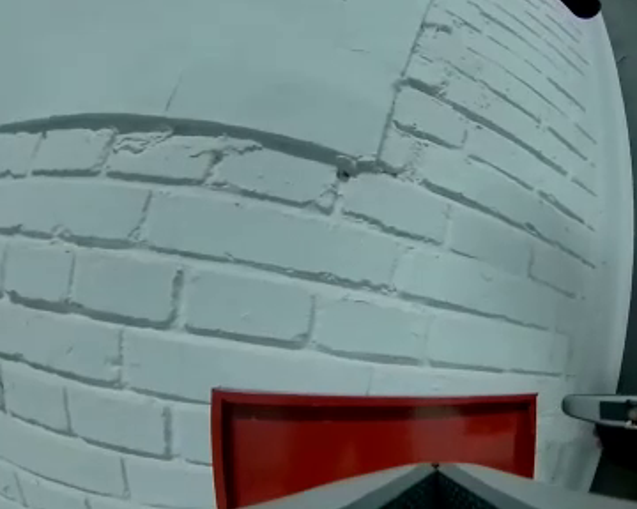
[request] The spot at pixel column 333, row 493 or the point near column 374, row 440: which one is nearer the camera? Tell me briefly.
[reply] The spot at pixel column 333, row 493, it seems.
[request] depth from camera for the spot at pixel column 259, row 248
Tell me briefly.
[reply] Around 9.9 inches.
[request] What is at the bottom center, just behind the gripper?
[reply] A red, box-like object with a raised rim
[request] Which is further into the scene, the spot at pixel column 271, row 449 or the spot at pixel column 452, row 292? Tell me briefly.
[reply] Probably the spot at pixel column 452, row 292.
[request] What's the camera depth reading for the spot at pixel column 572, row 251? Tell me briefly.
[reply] Around 10.8 inches.
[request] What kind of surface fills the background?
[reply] A white-painted brick wall
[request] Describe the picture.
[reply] A wide-angle view from a gripper camera shows a red, box-like object in front of a white-painted brick wall, with part of the gripper visible at the bottom edge.
